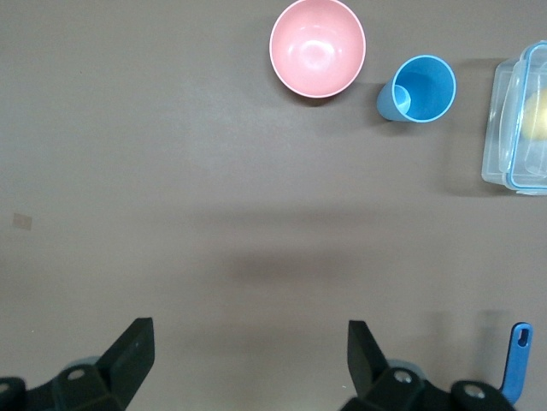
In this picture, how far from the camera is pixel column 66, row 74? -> 51.1 cm
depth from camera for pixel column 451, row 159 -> 54.4 cm
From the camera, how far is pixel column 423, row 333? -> 58.8 cm
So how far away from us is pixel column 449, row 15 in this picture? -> 51.1 cm
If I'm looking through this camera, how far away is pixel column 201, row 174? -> 53.8 cm
